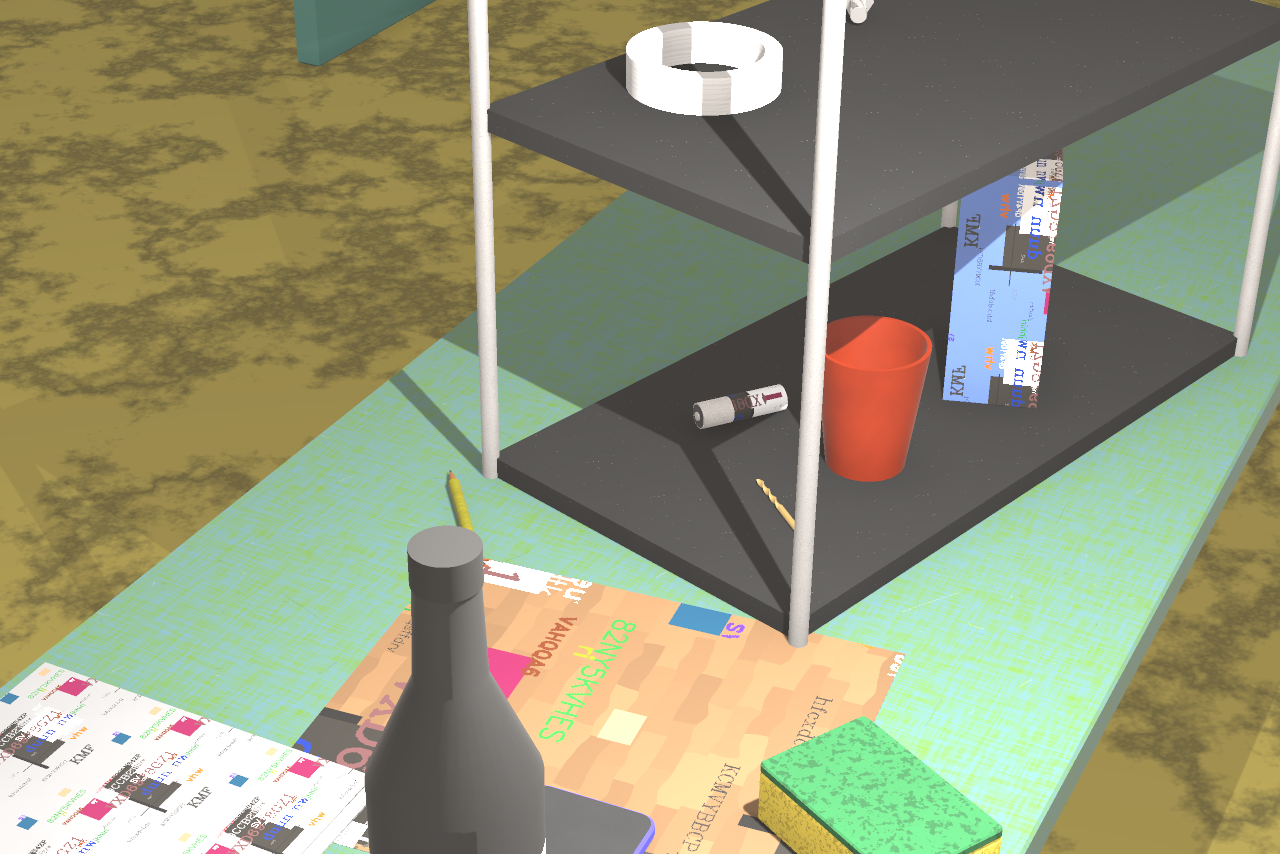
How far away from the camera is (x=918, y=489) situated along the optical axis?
4.731 feet

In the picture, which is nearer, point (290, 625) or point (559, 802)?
point (559, 802)

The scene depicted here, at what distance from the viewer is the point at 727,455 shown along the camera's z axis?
4.844 ft

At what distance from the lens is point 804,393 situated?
1228mm

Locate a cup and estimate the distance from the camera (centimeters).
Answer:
[871, 397], 140.7 centimeters

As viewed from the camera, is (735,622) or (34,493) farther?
(34,493)

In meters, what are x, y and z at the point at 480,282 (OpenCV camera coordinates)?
(-0.102, -0.092, 1.401)

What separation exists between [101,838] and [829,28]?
1.849 ft

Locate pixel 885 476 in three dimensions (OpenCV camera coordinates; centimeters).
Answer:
(16.3, 3.3, 145.0)

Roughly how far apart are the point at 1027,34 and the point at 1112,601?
386 millimetres

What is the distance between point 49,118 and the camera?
4.065m

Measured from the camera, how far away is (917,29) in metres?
1.468

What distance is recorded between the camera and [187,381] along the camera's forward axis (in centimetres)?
322.3

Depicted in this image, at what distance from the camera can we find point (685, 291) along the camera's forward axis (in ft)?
5.632

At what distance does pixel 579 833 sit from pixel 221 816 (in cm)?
19.0

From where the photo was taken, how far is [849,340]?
1.460 m

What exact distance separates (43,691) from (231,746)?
12.4cm

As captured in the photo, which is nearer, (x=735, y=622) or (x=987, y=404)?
(x=735, y=622)

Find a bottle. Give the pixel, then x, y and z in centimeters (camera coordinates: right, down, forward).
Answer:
(453, 725), at (-7.6, 12.1, 88.8)
